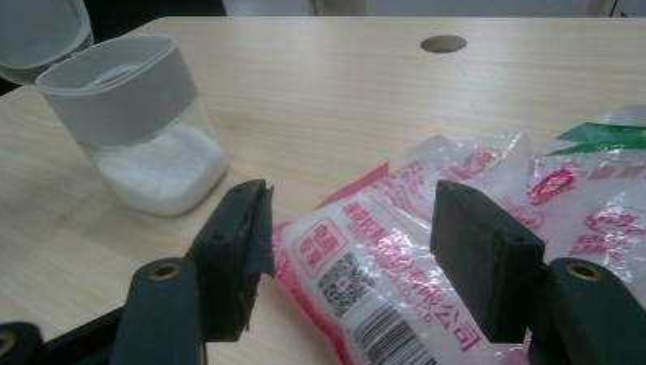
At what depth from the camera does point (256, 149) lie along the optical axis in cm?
30.2

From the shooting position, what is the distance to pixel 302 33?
0.489 meters

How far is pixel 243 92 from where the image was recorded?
0.384 m

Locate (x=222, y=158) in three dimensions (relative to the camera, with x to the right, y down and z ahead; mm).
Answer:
(-78, -18, 275)

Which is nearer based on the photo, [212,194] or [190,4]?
[212,194]

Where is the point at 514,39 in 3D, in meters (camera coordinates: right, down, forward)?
(0.205, -0.153, 0.379)

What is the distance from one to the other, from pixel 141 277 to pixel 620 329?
0.079m

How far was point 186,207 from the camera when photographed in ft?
0.826

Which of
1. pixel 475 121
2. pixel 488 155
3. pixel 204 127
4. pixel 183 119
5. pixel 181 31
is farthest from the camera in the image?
pixel 181 31

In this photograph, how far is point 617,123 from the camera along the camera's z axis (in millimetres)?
187

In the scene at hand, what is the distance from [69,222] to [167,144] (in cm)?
12.1

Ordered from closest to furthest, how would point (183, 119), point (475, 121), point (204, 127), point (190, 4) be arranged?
point (183, 119)
point (204, 127)
point (475, 121)
point (190, 4)

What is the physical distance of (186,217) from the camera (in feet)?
0.833

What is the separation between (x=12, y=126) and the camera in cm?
41.0

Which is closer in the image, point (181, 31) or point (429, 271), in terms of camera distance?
point (429, 271)

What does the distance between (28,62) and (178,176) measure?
0.370 ft

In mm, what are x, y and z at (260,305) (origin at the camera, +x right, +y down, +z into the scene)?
(-35, 68, 194)

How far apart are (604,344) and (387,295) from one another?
3.43 inches

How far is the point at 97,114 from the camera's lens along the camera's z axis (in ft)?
0.631

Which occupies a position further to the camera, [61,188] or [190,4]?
[190,4]

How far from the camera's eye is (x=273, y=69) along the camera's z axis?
1.366ft

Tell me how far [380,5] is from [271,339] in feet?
7.982

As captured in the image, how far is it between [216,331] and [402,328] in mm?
76
